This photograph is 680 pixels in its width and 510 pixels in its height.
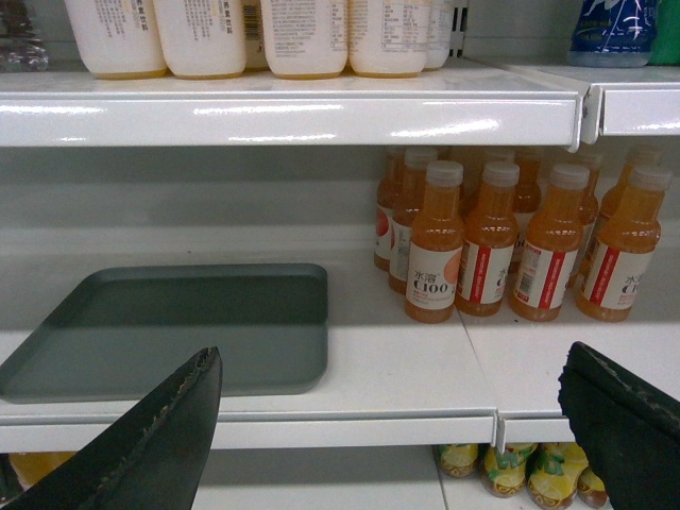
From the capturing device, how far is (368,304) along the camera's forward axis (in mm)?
587

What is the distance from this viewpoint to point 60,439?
16.37 inches

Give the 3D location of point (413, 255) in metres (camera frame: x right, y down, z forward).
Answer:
(0.078, -0.010, 0.514)

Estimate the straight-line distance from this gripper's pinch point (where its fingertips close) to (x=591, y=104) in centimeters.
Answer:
28.1

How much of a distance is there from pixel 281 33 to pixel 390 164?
30.6cm

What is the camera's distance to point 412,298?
0.538 meters

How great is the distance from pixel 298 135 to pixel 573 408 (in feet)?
0.834

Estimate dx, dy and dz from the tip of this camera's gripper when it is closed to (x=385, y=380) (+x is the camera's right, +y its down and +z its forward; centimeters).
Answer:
(3.0, 10.4, 35.9)

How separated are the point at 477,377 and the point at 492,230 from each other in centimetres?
17.0

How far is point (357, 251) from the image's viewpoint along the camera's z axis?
70.8 cm

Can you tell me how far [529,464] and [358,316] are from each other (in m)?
0.336

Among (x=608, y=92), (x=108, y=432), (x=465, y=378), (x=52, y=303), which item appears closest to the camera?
(x=108, y=432)

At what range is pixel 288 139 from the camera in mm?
302

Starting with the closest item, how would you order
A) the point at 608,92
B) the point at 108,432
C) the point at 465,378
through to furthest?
the point at 108,432 → the point at 608,92 → the point at 465,378

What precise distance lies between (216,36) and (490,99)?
0.206 m

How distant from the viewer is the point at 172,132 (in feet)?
0.984

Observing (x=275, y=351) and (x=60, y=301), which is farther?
(x=60, y=301)

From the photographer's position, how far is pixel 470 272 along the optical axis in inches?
20.65

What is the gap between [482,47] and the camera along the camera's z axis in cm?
59.8

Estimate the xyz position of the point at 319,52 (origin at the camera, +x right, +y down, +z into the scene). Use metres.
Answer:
(-0.022, -0.158, 0.315)

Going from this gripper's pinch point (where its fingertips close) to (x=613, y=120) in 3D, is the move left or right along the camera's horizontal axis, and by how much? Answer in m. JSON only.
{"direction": "right", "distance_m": 0.174}

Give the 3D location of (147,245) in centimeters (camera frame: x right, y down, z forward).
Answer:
(-33.7, -3.0, 70.7)

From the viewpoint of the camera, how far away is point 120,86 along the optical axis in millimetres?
309

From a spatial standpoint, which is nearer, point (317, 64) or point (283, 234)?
point (317, 64)

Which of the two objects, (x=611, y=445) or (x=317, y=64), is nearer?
(x=611, y=445)

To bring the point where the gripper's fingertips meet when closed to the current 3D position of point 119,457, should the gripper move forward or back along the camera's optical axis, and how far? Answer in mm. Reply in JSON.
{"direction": "back", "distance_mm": 36}

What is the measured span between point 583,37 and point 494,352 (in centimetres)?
34.8
